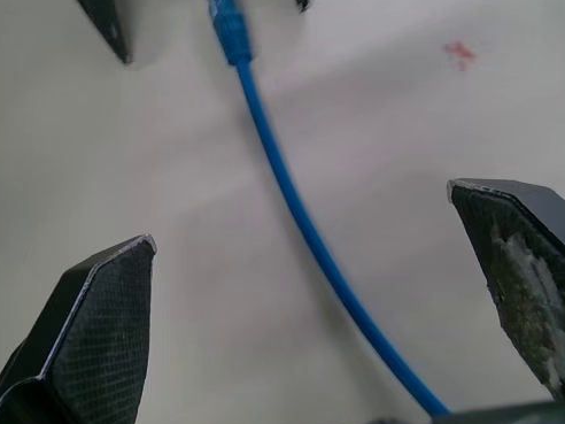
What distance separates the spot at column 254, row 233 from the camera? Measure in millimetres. 149 millimetres
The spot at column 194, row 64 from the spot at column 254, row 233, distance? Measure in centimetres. 7 centimetres
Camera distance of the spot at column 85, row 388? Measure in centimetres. 7 centimetres
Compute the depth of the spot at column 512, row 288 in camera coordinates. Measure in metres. 0.08 metres
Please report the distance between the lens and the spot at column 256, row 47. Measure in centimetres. 17 centimetres
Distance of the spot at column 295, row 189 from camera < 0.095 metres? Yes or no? No
